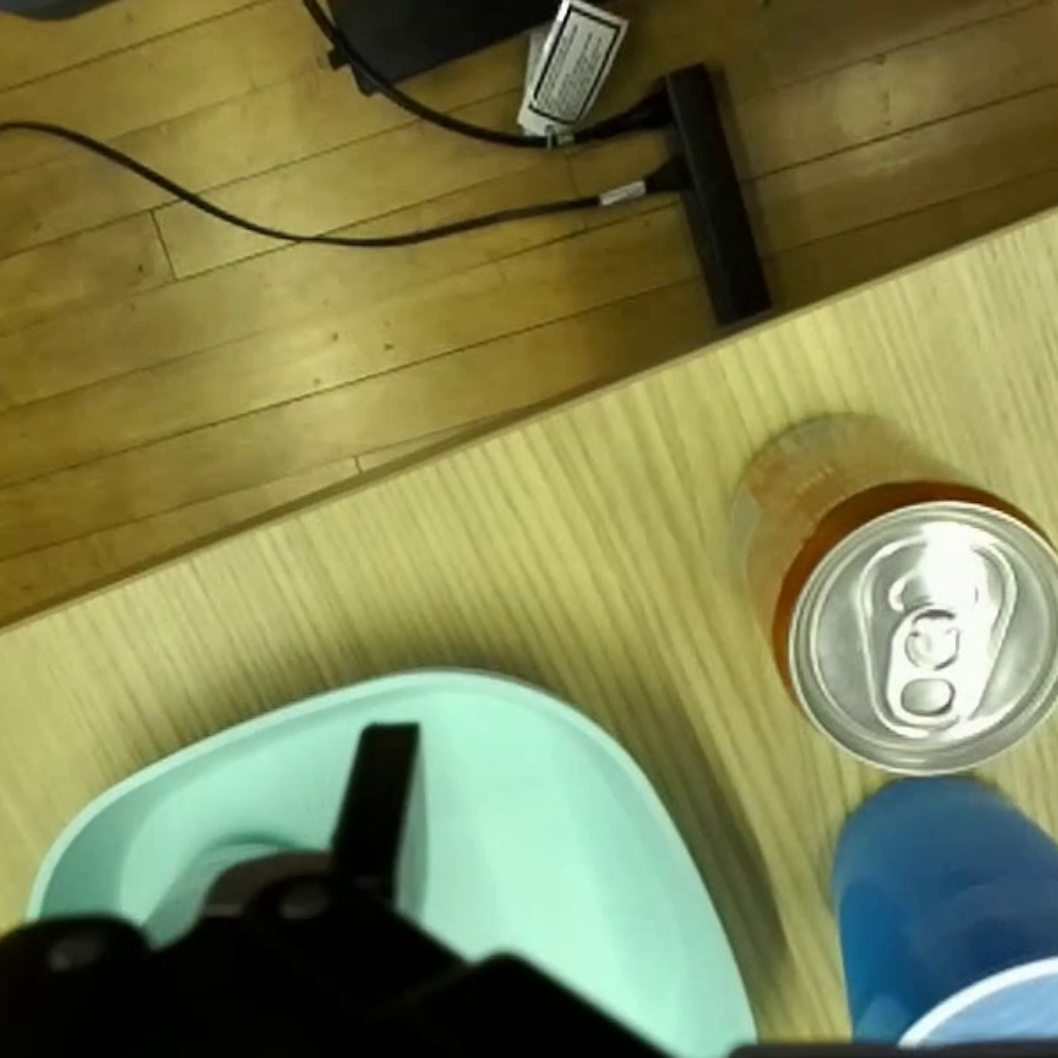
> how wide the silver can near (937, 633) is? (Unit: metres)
0.053 metres
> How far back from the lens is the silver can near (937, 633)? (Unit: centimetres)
23.9 centimetres
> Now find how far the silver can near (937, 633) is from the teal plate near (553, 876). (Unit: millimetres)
167 millimetres
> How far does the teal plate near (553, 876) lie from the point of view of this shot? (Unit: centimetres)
37.4 centimetres
